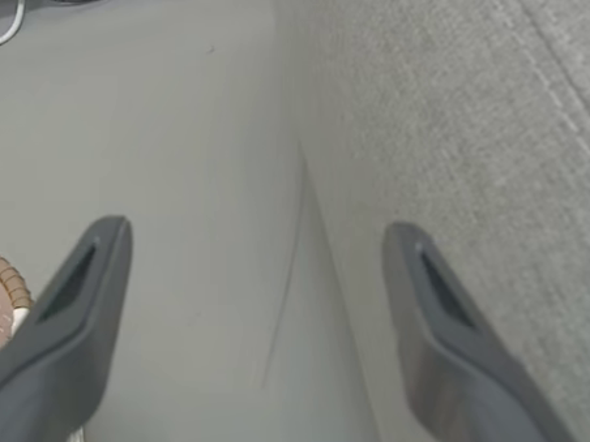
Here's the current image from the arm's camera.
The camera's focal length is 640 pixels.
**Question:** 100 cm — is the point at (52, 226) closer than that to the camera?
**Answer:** yes

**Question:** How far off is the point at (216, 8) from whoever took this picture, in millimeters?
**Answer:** Roughly 682 mm from the viewpoint.

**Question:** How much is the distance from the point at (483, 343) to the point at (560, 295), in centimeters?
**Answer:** About 5.9 cm.

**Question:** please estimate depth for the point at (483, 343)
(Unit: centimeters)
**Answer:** That's 8.1 cm.

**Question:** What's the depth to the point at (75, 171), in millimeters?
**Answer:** Around 572 mm.

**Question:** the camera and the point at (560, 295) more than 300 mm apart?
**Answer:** no

